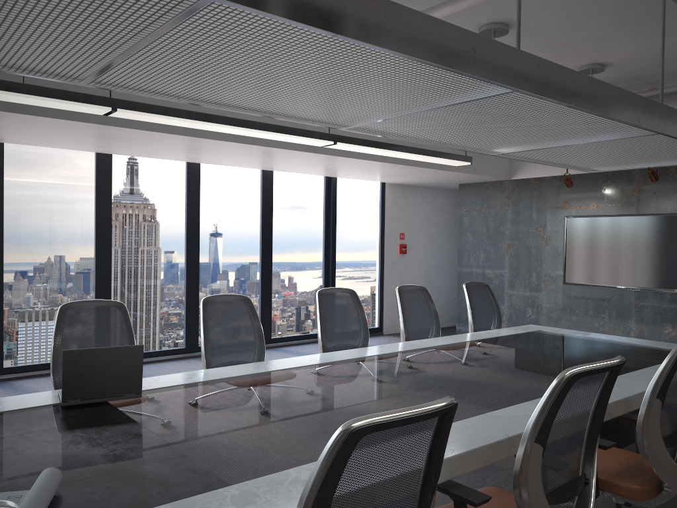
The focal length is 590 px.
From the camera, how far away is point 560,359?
13.5ft

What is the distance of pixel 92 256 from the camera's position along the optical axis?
6.96m

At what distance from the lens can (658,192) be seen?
23.9 ft

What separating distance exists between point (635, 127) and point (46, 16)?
3409mm

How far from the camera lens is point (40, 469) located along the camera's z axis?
6.69 feet

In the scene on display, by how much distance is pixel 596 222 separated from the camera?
7.77m

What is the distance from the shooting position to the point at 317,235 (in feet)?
29.7

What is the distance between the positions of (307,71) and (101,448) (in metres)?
1.78

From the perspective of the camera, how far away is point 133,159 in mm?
7242

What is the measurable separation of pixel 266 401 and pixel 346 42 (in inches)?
68.6

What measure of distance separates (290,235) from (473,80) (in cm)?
619

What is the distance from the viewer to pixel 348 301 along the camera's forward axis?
492cm

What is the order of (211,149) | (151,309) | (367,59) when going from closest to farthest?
(367,59) → (211,149) → (151,309)

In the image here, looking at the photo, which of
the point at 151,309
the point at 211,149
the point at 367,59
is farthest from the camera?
the point at 151,309

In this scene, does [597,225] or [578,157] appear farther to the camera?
[597,225]

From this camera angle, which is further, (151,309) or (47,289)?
(151,309)

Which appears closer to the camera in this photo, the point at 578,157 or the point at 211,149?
the point at 578,157

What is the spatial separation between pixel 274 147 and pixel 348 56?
390cm

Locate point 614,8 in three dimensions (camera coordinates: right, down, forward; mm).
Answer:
(2091, -1861, 4442)

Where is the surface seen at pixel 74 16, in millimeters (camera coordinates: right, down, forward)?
(-908, -817, 2016)

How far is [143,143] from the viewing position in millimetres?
6039

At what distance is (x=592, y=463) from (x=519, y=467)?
429mm

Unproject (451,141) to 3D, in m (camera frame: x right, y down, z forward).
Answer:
(0.85, -0.84, 4.40)
